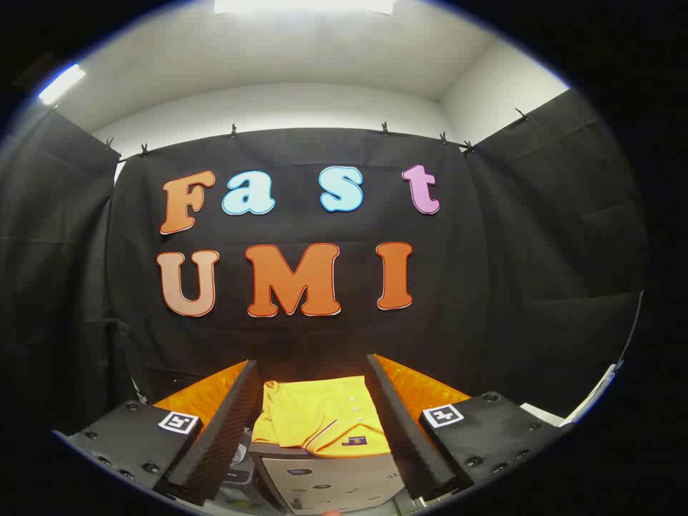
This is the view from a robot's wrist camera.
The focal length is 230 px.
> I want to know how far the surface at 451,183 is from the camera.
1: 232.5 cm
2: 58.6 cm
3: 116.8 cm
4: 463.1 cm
3: 116.8 cm
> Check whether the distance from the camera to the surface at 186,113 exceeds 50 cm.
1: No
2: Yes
2: Yes
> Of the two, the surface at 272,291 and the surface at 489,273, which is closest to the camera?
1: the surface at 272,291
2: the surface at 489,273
1: the surface at 272,291
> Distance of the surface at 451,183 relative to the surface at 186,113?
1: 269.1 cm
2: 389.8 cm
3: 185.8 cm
3: 185.8 cm
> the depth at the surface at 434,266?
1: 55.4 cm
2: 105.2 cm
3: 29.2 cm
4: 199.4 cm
2: 105.2 cm
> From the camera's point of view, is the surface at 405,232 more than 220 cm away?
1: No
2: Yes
1: No
